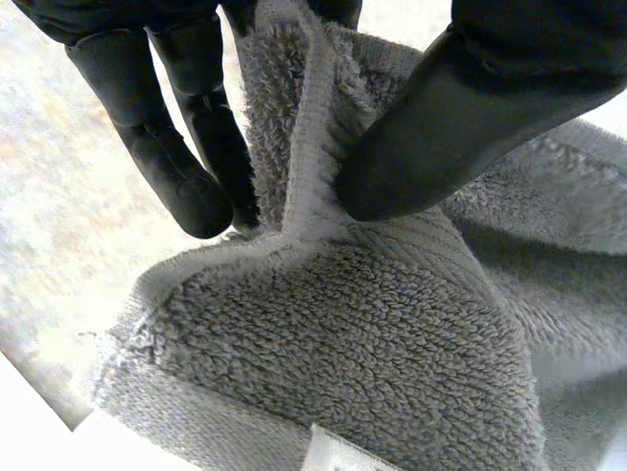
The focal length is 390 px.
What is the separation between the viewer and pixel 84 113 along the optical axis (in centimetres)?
57.7

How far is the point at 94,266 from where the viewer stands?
61.2 centimetres

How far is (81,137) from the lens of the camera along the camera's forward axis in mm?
580

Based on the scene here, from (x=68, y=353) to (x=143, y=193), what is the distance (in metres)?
0.289

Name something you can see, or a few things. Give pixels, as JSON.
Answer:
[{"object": "towel", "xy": [343, 343]}]

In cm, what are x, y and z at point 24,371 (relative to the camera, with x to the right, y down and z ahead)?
(-46.1, 21.0, 60.4)

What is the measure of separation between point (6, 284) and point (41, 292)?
48 mm

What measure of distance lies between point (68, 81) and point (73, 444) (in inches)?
21.62

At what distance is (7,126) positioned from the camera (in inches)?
21.74

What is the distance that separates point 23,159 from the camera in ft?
1.849

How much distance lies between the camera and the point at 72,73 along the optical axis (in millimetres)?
564

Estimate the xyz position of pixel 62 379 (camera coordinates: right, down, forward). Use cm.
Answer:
(-41.3, 23.0, 62.4)

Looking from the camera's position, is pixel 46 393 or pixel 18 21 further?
pixel 46 393

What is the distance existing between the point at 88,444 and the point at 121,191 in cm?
38.7

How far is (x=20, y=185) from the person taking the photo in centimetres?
56.7

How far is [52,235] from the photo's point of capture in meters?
0.589
